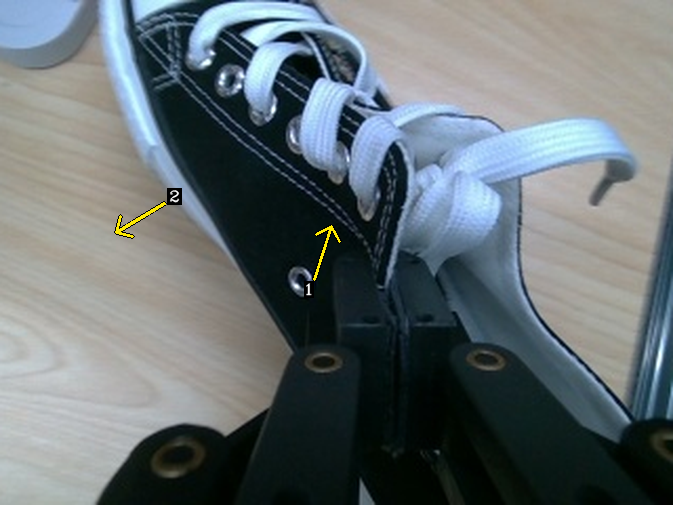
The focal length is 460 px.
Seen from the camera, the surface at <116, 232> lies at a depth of 18.0 centimeters.
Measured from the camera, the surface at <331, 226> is 11.4 centimeters away.
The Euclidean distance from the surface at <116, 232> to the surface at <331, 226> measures 10.8 centimeters.
